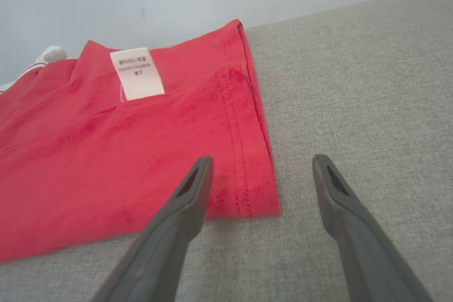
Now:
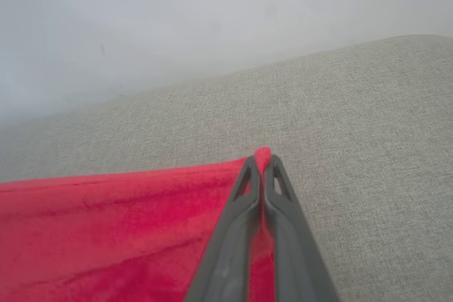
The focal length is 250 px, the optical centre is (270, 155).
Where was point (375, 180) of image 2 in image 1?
[427, 78]
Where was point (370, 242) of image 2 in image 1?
[428, 122]
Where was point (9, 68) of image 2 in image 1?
[55, 29]
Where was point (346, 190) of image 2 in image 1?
[397, 86]
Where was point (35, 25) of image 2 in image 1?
out of view
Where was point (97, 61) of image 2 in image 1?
[137, 23]
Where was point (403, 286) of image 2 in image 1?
out of view
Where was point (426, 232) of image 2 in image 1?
out of view
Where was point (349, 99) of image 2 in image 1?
[392, 24]
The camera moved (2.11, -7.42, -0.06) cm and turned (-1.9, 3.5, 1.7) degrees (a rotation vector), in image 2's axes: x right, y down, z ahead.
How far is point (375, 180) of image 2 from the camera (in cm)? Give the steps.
In image 1: (427, 78)
Lens distortion: small
Corrected for the turn = (427, 78) rotated by (1.9, -3.5, -1.7) degrees = (406, 67)
Shift in y = 67 - 180 = -113 px
Pixels from centre = 67 - 155 = -88 px
Depth = (focal length * move down - pixels from centre * move ahead) / shift = (250 * (-7.42) - (-88) * (-0.06)) / (-113) = (-1855 - 5.28) / (-113) = -1860.28 / (-113) = 16.5 cm
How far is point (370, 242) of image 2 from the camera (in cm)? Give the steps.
In image 1: (428, 122)
Lens distortion: small
Corrected for the turn = (428, 122) rotated by (1.9, -3.5, -1.7) degrees = (407, 111)
Shift in y = 111 - 242 = -131 px
Pixels from centre = 111 - 155 = -44 px
Depth = (focal length * move down - pixels from centre * move ahead) / shift = (250 * (-7.42) - (-44) * (-0.06)) / (-131) = (-1855 - 2.64) / (-131) = -1857.64 / (-131) = 14.2 cm
